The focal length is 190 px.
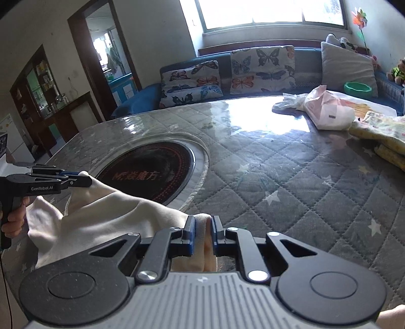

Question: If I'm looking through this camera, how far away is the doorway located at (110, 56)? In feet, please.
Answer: 10.3 feet

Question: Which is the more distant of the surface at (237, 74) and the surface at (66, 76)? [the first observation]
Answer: the surface at (66, 76)

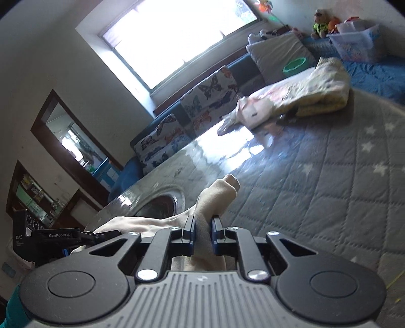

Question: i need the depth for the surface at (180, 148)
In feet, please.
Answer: 5.8 feet

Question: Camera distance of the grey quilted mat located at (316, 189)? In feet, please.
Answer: 0.7 feet

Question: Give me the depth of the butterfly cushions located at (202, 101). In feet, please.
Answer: 5.8 feet

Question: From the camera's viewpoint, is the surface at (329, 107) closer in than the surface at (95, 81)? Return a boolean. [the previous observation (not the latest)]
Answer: true

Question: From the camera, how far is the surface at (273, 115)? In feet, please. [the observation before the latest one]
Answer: 1.3 feet

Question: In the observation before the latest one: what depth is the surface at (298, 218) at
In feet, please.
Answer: 0.6 feet

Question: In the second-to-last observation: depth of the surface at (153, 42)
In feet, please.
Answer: 5.5 feet

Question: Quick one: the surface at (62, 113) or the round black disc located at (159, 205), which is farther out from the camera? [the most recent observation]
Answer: the surface at (62, 113)

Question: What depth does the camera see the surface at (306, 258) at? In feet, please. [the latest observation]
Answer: 0.2 feet

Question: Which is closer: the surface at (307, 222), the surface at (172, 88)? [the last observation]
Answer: the surface at (307, 222)

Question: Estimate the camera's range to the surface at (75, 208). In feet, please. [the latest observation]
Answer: 8.6 feet

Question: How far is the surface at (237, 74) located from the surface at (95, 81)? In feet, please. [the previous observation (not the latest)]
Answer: 6.8 feet

